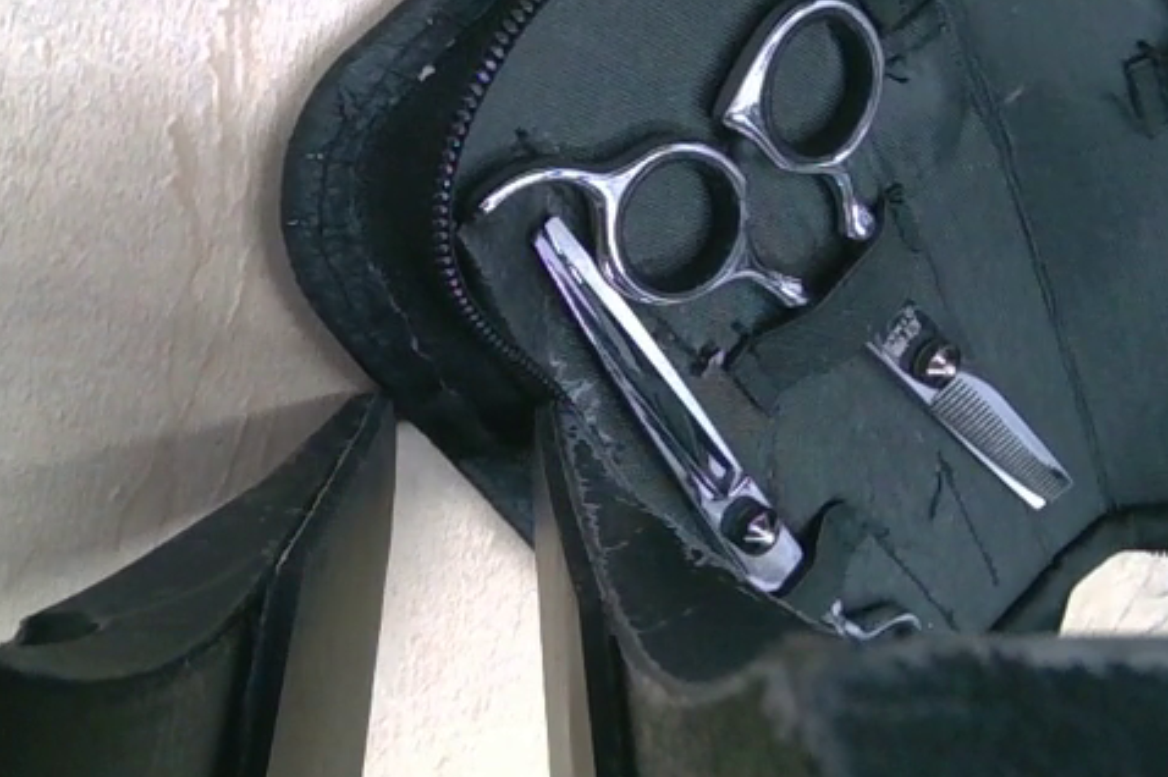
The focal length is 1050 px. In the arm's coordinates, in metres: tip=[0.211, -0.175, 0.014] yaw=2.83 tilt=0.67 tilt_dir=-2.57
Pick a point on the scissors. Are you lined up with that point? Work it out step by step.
Scissors: at (822, 8)
Spot straight below the gripper: (451, 411)
Offset right in the image ≈ 0.059 m
Offset up in the image ≈ 0.055 m
Image right, in the arm's axes = (cos(yaw), sin(yaw)) = (cos(2.83), sin(2.83)) = (-0.952, 0.307)
Image up, in the arm's axes = (-sin(yaw), cos(yaw)) = (-0.307, -0.952)
Move = offset right · image right + offset up · image up = 0.059 · (-0.952, 0.307) + 0.055 · (-0.307, -0.952) = (-0.073, -0.034) m
Target = tip + move = (0.211, -0.175) + (-0.073, -0.034) = (0.138, -0.209) m
Distance to move = √((-0.073)² + (-0.034)²) = 0.081 m
Lined up (within 0.02 m)? 0.081 ≥ 0.02, so no
